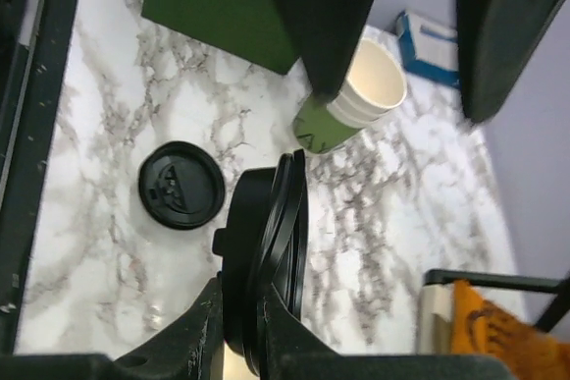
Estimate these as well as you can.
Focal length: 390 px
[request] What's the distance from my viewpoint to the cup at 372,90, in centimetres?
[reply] Roughly 41.5cm.
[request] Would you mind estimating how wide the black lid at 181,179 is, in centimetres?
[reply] Close to 9.0cm.
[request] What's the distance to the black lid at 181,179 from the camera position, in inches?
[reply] Estimated at 16.2in.
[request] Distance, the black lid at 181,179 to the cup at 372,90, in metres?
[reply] Estimated: 0.228m.
